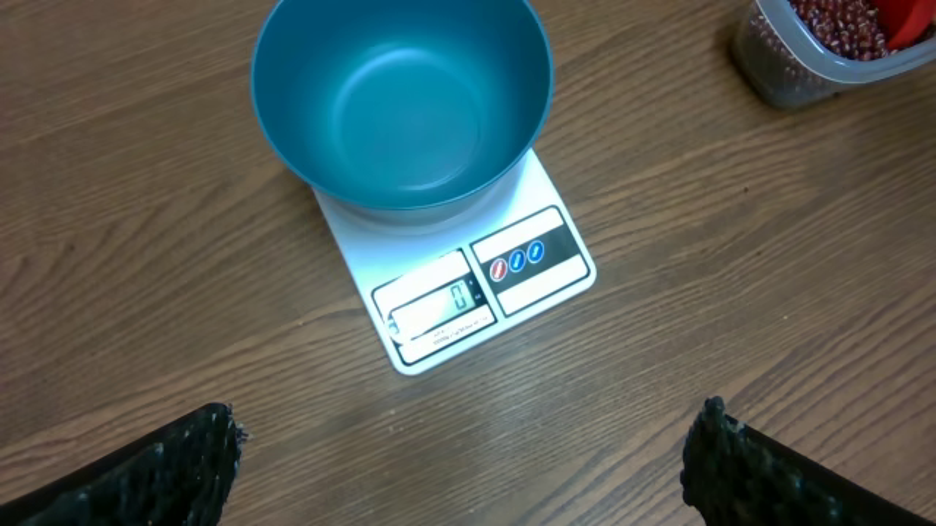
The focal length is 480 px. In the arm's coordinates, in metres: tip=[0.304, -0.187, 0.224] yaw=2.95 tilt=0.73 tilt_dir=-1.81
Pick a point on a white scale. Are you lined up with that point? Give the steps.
White scale: pixel (462, 275)
Where the gripper would land if it went straight down: (452, 407)
Gap right in the picture ≈ 0.005 m
Gap up in the picture ≈ 0.085 m
Picture right, in the arm's axes = (cos(yaw), sin(yaw)) = (cos(2.95), sin(2.95)) = (-0.982, 0.190)
Picture up, in the arm's axes = (-sin(yaw), cos(yaw)) = (-0.190, -0.982)
Move = gap right × picture right + gap up × picture up = 0.005 × (-0.982, 0.190) + 0.085 × (-0.190, -0.982) = (-0.021, -0.083) m
Target = tip + move = (0.304, -0.187) + (-0.021, -0.083) = (0.283, -0.270) m
Distance to move = √((-0.021)² + (-0.083)²) = 0.086 m
Lined up (within 0.02 m)? 0.086 ≥ 0.02, so no
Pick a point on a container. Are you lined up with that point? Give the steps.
Container: pixel (797, 73)
Where the gripper would land if it went straight down: (452, 407)
Gap right in the picture ≈ 0.241 m
Gap up in the picture ≈ 0.232 m
Picture right, in the arm's axes = (cos(yaw), sin(yaw)) = (cos(2.95), sin(2.95)) = (-0.982, 0.190)
Picture up, in the arm's axes = (-sin(yaw), cos(yaw)) = (-0.190, -0.982)
Move = gap right × picture right + gap up × picture up = 0.241 × (-0.982, 0.190) + 0.232 × (-0.190, -0.982) = (-0.281, -0.182) m
Target = tip + move = (0.304, -0.187) + (-0.281, -0.182) = (0.023, -0.369) m
Distance to move = √((-0.281)² + (-0.182)²) = 0.335 m
Lined up (within 0.02 m)? 0.335 ≥ 0.02, so no
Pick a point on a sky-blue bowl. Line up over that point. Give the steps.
Sky-blue bowl: pixel (401, 85)
Where the gripper would land if it went straight down: (452, 407)
Gap right in the picture ≈ -0.040 m
Gap up in the picture ≈ 0.213 m
Picture right, in the arm's axes = (cos(yaw), sin(yaw)) = (cos(2.95), sin(2.95)) = (-0.982, 0.190)
Picture up, in the arm's axes = (-sin(yaw), cos(yaw)) = (-0.190, -0.982)
Move = gap right × picture right + gap up × picture up = -0.040 × (-0.982, 0.190) + 0.213 × (-0.190, -0.982) = (-0.001, -0.217) m
Target = tip + move = (0.304, -0.187) + (-0.001, -0.217) = (0.303, -0.404) m
Distance to move = √((-0.001)² + (-0.217)²) = 0.217 m
Lined up before the move (within 0.02 m)? 0.217 ≥ 0.02, so no
